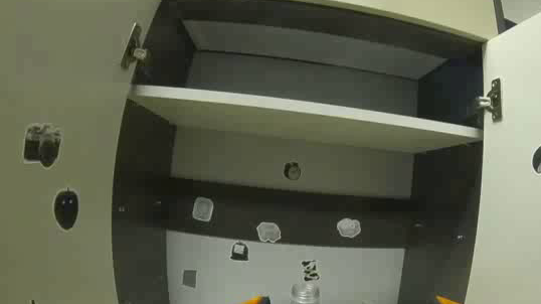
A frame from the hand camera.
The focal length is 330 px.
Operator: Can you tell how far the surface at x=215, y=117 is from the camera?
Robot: 49 cm
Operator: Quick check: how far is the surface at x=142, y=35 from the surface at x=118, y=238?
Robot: 29 cm
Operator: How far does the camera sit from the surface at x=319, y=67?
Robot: 64 cm
